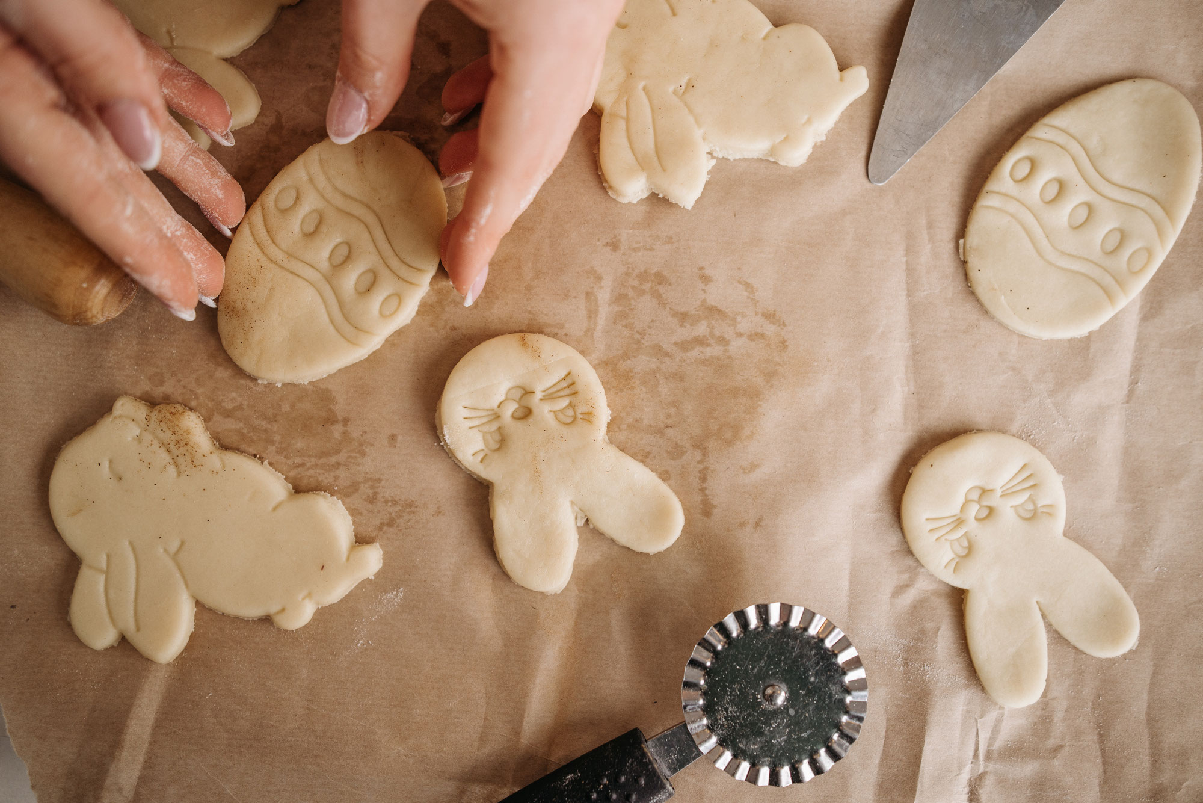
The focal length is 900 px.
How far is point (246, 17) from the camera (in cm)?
22.7
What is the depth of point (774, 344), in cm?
23.0
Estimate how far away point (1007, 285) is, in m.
0.226
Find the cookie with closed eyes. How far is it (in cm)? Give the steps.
Location: (1010, 562)
Edge pixels: (943, 444), (1095, 655)
Size in pixels = √((1095 − 943)² + (655 − 444)²) = 260 px
Actual size ≈ 6.5 cm
Depth = focal length × actual size / size in pixels = 900 × 6.5 / 260 = 22.5 cm
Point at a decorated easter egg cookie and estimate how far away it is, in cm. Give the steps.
Location: (331, 257)
Edge pixels: (246, 370), (415, 149)
Size in pixels = √((415 − 246)² + (370 − 149)²) = 278 px
Actual size ≈ 6.8 cm
Depth = focal length × actual size / size in pixels = 900 × 6.8 / 278 = 22.0 cm
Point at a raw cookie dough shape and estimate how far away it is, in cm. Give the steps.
Location: (191, 533)
Edge pixels: (49, 497), (374, 574)
Size in pixels = √((374 − 49)² + (574 − 497)²) = 334 px
Actual size ≈ 8.2 cm
Depth = focal length × actual size / size in pixels = 900 × 8.2 / 334 = 22.1 cm
